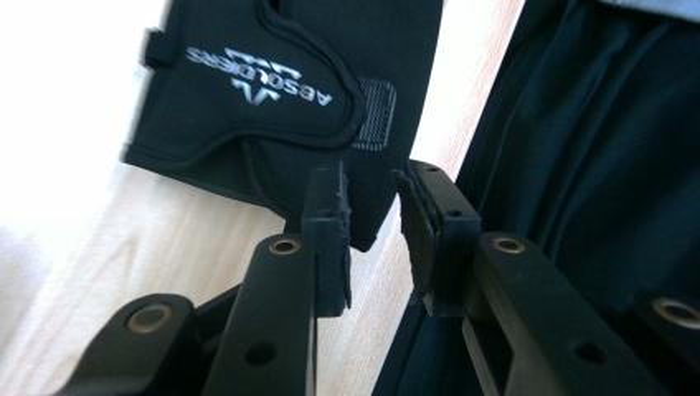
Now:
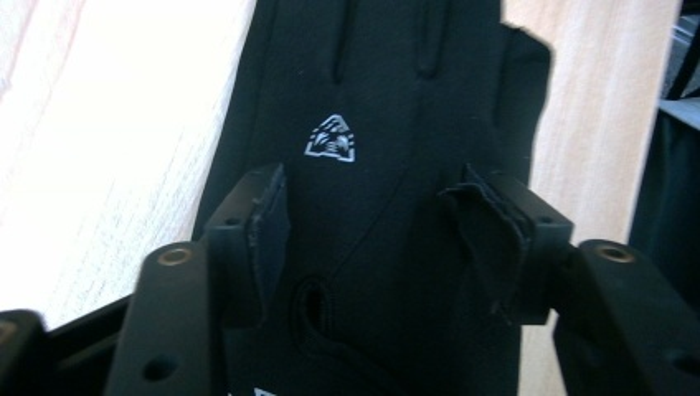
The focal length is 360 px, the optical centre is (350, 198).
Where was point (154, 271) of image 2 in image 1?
on the gripper
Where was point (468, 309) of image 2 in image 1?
[384, 28]
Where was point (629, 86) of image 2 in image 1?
out of view
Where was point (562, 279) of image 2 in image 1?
on the gripper
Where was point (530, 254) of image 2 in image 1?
on the gripper
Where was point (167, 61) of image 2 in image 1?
out of view
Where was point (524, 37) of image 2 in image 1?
out of view
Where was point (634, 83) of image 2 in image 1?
out of view
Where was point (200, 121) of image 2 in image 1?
out of view
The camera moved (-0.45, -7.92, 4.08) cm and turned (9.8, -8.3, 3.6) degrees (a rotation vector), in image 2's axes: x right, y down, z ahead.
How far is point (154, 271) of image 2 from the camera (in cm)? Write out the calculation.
Match in image 1: it moves with the camera, so can't triangulate
Depth ≈ 6.3 cm
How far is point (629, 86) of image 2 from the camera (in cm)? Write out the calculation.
Match in image 1: out of view, so can't triangulate
Depth ≈ 15.4 cm
